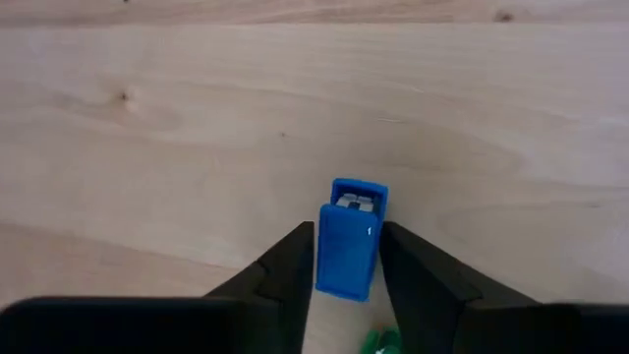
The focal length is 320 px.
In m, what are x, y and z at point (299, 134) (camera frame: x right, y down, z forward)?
(-0.006, -0.016, 0.110)

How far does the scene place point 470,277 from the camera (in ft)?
0.22

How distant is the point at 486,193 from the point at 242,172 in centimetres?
8.2

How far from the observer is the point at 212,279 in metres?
0.12

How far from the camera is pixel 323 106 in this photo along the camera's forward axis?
0.11 m

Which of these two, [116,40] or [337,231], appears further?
[116,40]

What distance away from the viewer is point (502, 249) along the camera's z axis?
0.319 feet

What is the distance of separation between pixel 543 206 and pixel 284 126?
85 millimetres

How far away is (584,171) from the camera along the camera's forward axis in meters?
0.09

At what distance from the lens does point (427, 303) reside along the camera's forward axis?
0.07m

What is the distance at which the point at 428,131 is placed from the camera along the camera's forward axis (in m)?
0.10

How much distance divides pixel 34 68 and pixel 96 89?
35 mm

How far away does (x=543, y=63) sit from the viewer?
0.09 metres

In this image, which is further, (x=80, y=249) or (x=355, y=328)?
(x=80, y=249)

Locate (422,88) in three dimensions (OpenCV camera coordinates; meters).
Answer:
(0.033, -0.029, 0.100)

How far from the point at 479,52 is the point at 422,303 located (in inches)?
2.96

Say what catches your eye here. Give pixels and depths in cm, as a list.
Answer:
- small blue stapler [350,236]: 9.2 cm

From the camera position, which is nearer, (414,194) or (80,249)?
(414,194)
